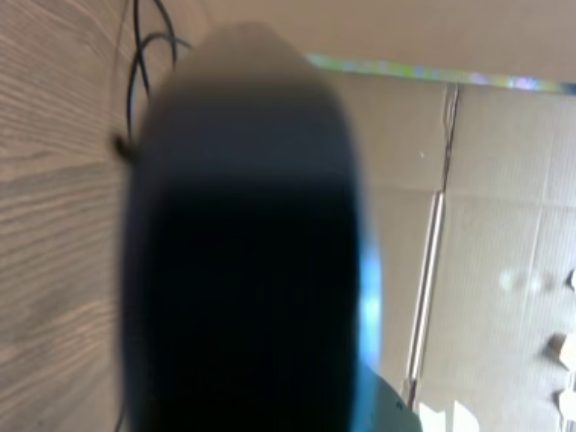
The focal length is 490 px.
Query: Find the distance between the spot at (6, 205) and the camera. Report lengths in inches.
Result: 11
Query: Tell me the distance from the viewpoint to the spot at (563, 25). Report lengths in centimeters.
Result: 71
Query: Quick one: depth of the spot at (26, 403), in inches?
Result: 12
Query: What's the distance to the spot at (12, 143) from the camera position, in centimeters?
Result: 27
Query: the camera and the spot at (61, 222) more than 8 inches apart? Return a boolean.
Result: true
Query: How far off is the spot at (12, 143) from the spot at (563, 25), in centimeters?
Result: 72
